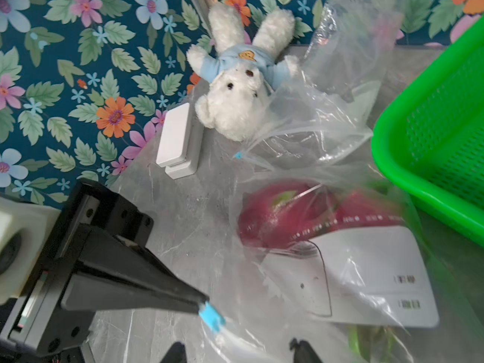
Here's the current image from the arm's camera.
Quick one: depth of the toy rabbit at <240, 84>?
Depth: 42.0 centimetres.
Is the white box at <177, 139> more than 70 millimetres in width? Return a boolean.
true
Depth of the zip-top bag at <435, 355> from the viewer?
23.5 centimetres.
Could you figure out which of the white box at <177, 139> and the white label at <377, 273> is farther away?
The white box, by depth.
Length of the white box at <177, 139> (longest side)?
I make the white box at <177, 139> about 15.9 centimetres.
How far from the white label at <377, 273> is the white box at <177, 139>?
The distance is about 43.3 centimetres.
